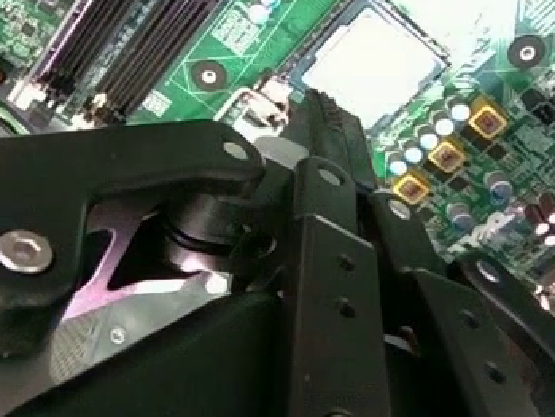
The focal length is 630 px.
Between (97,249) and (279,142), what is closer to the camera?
(97,249)

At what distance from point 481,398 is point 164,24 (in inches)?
6.19

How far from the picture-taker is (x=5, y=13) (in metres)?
0.204

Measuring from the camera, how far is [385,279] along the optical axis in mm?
112

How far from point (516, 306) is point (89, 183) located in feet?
0.258

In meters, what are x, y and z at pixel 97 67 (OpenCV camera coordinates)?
(-0.060, -0.047, 0.209)

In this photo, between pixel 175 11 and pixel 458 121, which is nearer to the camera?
pixel 175 11

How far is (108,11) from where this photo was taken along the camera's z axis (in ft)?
0.644

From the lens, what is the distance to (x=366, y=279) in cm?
9.4

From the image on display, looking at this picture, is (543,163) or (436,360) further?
(543,163)

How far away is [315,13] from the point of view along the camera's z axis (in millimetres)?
200

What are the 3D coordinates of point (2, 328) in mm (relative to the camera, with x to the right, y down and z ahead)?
(-30, 13, 70)

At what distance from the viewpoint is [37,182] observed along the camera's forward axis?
0.084 metres

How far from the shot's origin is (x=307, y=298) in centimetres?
8.3

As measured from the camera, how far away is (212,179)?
107 millimetres

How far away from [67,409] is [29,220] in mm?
26

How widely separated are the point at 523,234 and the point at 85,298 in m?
0.195

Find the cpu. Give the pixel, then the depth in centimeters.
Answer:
(371, 61), 20.3 centimeters
